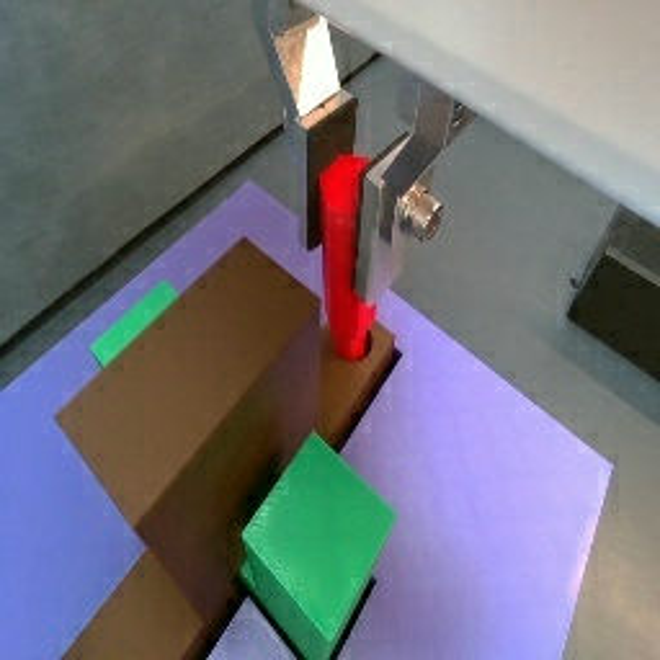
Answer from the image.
From the viewpoint of this photo, pixel <91, 96> is 27.9cm away.
From the lens, pixel <596, 380> is about 26.4cm away.
Pixel <65, 248> is at a depth of 27.0cm.
From the viewpoint of this photo, pixel <34, 310> is 26.0cm away.
From the look of it, pixel <545, 614> is 14.8cm from the camera.
